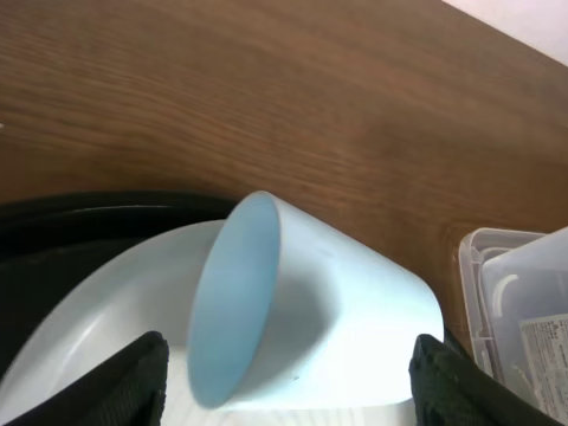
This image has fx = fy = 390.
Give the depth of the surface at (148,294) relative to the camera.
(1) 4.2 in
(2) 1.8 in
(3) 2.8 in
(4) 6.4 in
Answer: 4
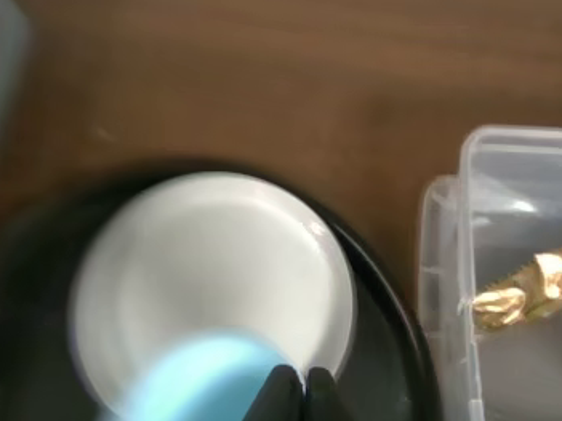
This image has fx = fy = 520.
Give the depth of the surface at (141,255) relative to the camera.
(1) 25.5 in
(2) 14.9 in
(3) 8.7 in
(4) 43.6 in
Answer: 2
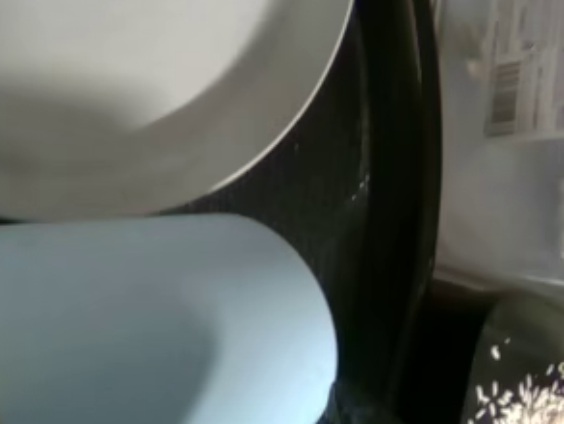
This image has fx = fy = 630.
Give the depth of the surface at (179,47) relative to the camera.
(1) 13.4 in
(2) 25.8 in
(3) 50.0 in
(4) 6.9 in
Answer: 4
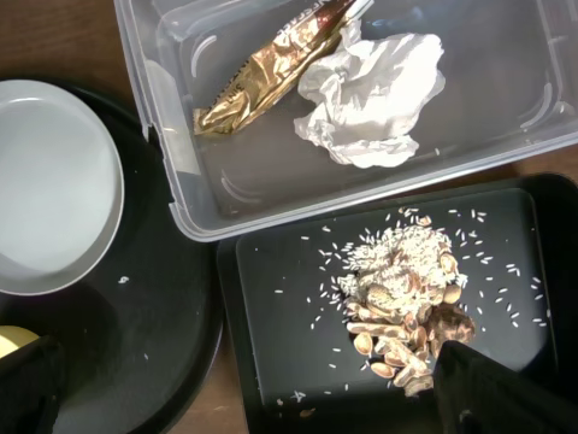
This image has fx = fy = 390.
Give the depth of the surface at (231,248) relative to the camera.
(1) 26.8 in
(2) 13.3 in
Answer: 2
